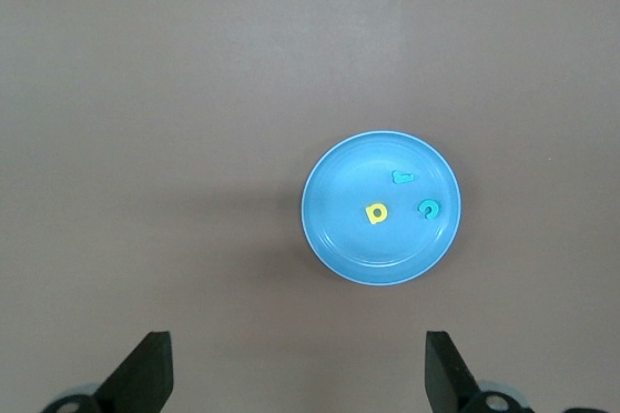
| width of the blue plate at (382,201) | 8 inches |
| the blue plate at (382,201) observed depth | 22 inches |
